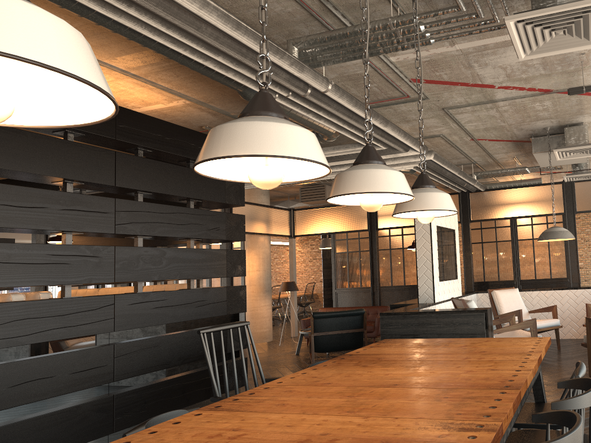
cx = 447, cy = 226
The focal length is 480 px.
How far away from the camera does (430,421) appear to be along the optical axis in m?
1.49

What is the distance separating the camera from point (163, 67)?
13.4 feet

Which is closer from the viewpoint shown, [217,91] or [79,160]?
[79,160]

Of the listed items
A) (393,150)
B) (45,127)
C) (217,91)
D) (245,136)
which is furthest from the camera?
(393,150)

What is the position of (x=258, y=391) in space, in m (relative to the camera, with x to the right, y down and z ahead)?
(-0.79, 0.69, 2.01)

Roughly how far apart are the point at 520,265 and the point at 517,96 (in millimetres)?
5267

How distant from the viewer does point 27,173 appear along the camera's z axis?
3.31 metres

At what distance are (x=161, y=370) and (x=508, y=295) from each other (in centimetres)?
466

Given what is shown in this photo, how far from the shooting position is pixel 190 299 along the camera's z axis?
450 cm

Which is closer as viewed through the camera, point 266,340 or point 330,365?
point 330,365

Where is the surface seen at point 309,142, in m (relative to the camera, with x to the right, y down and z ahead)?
(-0.37, -0.22, 1.28)

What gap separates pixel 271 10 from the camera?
3318 millimetres

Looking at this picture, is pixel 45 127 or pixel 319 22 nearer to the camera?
pixel 45 127

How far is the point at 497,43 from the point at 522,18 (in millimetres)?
1183

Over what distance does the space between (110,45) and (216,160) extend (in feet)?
10.5

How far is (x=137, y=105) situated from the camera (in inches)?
194

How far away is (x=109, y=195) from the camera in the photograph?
217 inches

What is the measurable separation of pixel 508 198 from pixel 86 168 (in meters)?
6.69

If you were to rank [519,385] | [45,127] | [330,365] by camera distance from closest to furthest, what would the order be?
[45,127]
[519,385]
[330,365]

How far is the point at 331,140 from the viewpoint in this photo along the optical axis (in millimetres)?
5364

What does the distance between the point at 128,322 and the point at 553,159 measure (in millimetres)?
5842

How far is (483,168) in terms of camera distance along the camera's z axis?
9.00m

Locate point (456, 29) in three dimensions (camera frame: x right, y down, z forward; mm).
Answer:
(58, -1359, 3307)
